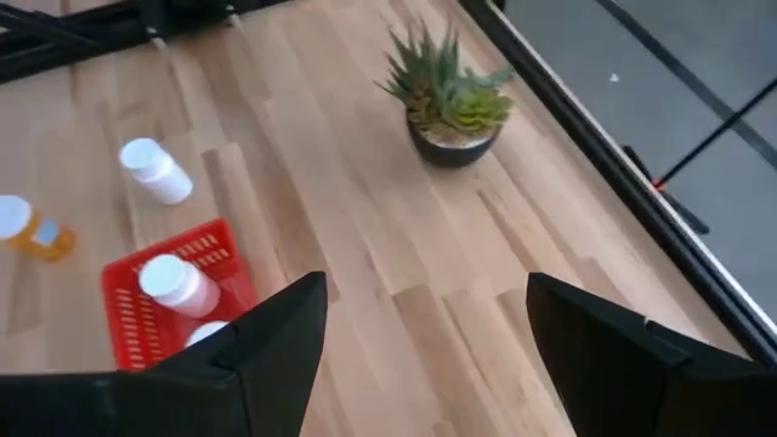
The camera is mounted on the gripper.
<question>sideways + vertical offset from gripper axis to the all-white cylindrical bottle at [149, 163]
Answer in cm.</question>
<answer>Left by 24.5 cm; down by 2.5 cm.</answer>
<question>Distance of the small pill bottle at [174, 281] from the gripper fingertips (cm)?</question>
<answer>28.4 cm.</answer>
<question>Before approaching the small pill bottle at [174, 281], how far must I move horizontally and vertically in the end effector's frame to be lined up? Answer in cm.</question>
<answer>Left by 19.0 cm; down by 10.3 cm.</answer>
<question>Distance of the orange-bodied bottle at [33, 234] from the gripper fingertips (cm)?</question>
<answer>43.2 cm.</answer>
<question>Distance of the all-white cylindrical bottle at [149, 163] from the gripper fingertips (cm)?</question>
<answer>36.7 cm.</answer>
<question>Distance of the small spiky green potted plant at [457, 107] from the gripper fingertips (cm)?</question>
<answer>31.6 cm.</answer>
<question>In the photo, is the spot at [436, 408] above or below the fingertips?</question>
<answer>Below.</answer>
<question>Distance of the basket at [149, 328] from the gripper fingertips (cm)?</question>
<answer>34.8 cm.</answer>
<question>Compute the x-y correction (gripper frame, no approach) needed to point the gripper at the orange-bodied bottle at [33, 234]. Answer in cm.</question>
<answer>Left by 34.9 cm; down by 8.6 cm.</answer>
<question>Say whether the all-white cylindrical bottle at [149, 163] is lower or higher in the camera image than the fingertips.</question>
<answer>Higher.</answer>
